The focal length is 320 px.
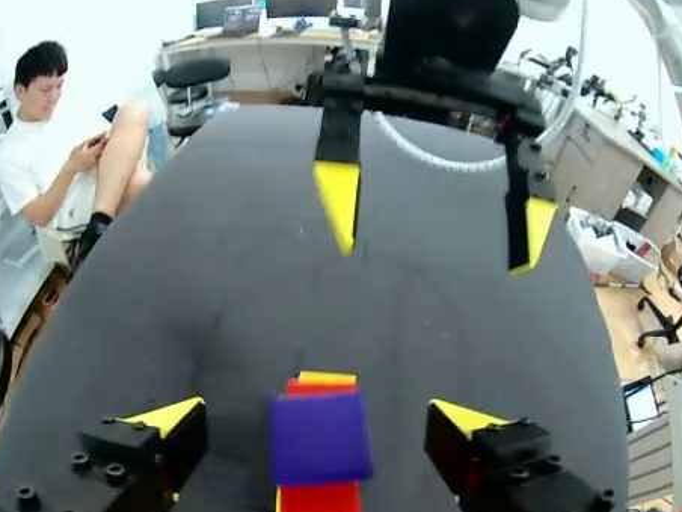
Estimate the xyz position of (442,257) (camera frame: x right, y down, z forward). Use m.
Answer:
(0.118, 0.000, 0.357)

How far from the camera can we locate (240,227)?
0.37 m

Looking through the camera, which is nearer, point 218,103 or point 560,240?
point 560,240

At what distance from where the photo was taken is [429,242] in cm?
37.2

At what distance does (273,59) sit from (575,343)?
3.00m

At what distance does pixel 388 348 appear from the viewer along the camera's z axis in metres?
0.27

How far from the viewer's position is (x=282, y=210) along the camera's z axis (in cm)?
39.1

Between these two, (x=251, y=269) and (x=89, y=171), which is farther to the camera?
(x=89, y=171)

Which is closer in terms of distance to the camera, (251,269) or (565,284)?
(251,269)

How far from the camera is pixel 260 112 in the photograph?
61.6cm

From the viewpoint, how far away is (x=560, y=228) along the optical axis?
430 mm

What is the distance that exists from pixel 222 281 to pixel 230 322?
5.1cm

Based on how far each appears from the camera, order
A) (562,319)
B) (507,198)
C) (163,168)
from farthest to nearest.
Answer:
(163,168), (562,319), (507,198)

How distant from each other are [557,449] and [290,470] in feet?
0.87

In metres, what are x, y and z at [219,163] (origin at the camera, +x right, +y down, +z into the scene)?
(-0.190, -0.151, 0.466)

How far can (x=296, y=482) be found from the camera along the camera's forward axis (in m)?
0.10

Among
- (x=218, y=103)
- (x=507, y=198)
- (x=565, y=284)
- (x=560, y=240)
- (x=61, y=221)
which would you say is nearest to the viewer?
(x=507, y=198)

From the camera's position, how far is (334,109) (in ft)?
0.52

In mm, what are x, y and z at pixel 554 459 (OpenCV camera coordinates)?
(56, 49, 54)

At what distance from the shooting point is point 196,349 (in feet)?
0.83

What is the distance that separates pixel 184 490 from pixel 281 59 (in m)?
3.03

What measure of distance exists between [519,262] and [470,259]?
22.4 cm

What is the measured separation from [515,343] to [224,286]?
12.05 inches
